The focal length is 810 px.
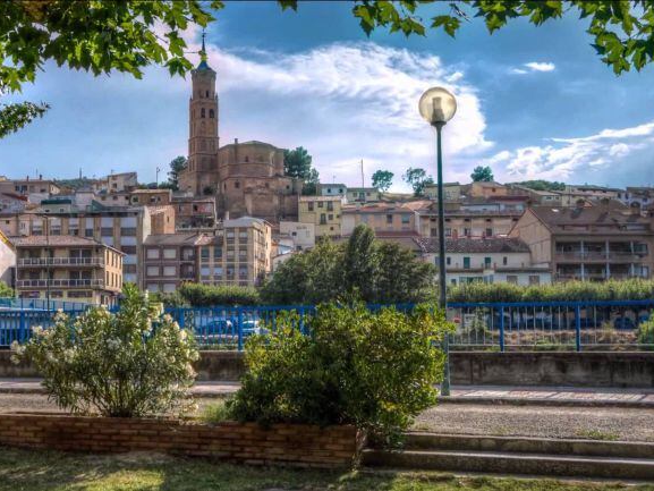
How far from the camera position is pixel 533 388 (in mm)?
14705

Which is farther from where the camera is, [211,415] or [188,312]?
[188,312]

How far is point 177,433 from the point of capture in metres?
8.56

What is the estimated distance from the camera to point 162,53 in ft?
25.0

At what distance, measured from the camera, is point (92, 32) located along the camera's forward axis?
6.93 metres

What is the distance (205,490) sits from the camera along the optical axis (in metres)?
7.26

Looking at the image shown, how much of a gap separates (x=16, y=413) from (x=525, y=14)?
23.5 feet

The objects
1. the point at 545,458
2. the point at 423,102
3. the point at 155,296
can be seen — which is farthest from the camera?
the point at 423,102

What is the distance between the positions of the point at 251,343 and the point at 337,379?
4.31 feet

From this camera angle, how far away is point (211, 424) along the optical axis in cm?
851

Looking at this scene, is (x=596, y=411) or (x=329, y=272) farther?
(x=329, y=272)

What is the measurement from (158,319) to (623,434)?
5.42 meters

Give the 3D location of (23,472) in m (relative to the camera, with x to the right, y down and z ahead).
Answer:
(-3.04, 2.27, 8.00)

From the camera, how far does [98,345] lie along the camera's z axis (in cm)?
895

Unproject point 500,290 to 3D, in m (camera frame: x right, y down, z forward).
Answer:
(13.43, 3.52, 63.03)

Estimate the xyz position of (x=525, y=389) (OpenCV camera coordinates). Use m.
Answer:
(3.52, 2.56, 14.46)

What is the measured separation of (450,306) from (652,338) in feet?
13.3

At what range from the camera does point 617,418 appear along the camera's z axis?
34.8 ft

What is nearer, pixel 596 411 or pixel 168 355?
pixel 168 355

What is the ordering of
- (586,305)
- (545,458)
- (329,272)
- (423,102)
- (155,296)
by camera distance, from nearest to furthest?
1. (545,458)
2. (155,296)
3. (423,102)
4. (586,305)
5. (329,272)

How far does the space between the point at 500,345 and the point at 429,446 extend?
854 cm

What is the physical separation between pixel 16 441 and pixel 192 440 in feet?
7.20

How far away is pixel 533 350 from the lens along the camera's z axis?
1667cm
